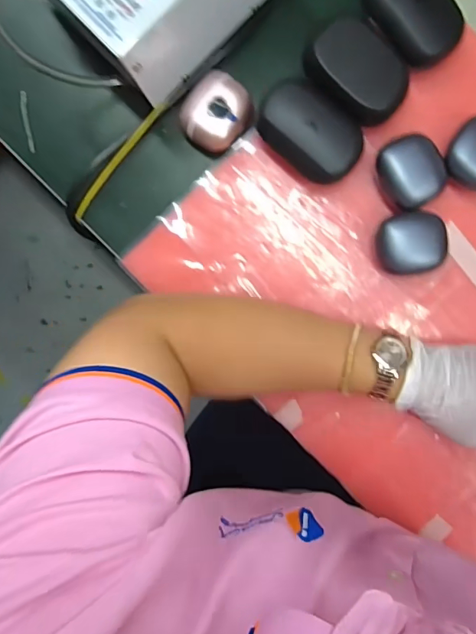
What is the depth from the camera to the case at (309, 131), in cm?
34.5
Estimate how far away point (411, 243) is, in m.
0.343
